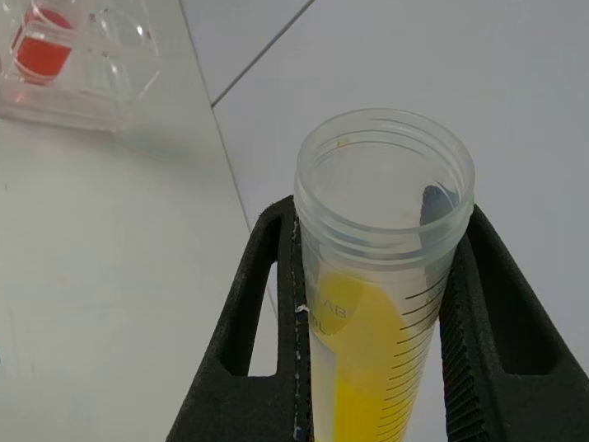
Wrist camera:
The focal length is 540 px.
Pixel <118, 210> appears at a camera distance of 363 millimeters.
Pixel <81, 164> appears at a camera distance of 360 millimeters.
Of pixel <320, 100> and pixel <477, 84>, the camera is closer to pixel <477, 84>.
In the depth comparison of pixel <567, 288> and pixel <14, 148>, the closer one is pixel <567, 288>.
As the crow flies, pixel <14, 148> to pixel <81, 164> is 40 millimeters.
